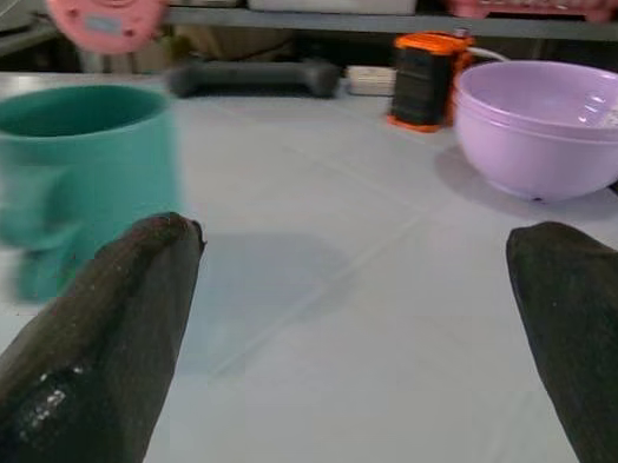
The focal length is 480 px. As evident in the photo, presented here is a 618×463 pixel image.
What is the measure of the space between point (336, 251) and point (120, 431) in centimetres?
23.1

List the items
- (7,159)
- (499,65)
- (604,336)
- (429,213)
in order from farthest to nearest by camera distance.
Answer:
1. (499,65)
2. (429,213)
3. (7,159)
4. (604,336)

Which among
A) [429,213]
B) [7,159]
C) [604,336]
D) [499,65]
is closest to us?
[604,336]

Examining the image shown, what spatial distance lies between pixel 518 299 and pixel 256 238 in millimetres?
219

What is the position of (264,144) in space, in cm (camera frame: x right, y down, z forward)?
(-4.0, -8.0, 43.7)

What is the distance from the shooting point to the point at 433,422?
0.191 meters

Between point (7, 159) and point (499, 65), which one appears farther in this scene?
point (499, 65)

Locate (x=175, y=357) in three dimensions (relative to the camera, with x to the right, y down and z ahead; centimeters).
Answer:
(-2.4, 2.3, 8.7)

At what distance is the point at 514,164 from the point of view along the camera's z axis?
33.2cm

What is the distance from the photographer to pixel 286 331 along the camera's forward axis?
0.233 meters

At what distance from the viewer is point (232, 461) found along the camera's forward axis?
175 millimetres

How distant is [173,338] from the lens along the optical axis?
0.086 meters

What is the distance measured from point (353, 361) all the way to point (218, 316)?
71 mm

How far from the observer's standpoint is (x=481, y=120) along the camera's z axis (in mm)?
333

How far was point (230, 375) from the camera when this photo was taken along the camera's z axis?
20.9 cm

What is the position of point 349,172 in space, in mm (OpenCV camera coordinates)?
(33, -49, 391)

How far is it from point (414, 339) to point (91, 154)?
0.538 feet

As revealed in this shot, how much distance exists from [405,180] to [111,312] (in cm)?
33.6

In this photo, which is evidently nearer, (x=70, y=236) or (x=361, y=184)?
(x=70, y=236)

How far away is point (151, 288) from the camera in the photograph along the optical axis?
0.074 metres

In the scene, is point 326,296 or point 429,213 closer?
point 326,296

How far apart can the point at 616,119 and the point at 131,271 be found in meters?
0.409

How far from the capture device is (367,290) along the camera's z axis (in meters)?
0.261
